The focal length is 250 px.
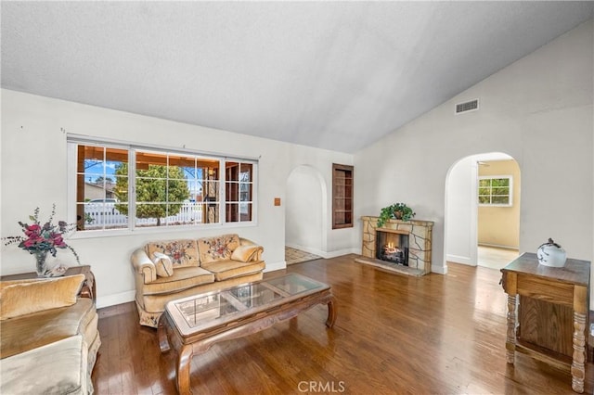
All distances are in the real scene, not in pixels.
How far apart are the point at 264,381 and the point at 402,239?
399 centimetres

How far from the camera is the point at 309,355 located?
7.17 feet

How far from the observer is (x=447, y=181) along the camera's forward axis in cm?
464

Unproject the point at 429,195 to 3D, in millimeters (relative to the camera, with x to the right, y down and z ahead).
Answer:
(2530, -44, 4793)

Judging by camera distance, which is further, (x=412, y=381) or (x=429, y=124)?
(x=429, y=124)

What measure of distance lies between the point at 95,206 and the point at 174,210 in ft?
3.09

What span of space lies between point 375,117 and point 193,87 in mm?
3155

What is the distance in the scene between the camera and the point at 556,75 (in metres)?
3.41

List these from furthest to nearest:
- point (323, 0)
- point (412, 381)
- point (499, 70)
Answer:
point (499, 70) > point (323, 0) > point (412, 381)

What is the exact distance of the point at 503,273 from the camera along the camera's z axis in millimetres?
1985

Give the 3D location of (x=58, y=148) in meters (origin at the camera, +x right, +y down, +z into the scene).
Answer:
(-2.73, -0.56, 2.87)

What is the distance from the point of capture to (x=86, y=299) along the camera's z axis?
7.19ft

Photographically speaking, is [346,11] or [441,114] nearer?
[346,11]

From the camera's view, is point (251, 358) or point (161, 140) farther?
point (161, 140)

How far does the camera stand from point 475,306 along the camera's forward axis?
3207mm

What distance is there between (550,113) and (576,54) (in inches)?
29.4

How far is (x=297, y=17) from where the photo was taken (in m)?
2.42

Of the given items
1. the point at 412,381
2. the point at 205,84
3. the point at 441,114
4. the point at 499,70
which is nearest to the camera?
the point at 412,381

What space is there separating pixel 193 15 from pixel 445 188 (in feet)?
15.1

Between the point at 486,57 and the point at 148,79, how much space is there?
4.46m

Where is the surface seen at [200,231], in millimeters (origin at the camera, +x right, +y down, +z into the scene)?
(-1510, 532, 3938)

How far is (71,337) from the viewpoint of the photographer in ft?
5.13

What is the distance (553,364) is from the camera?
6.19 feet
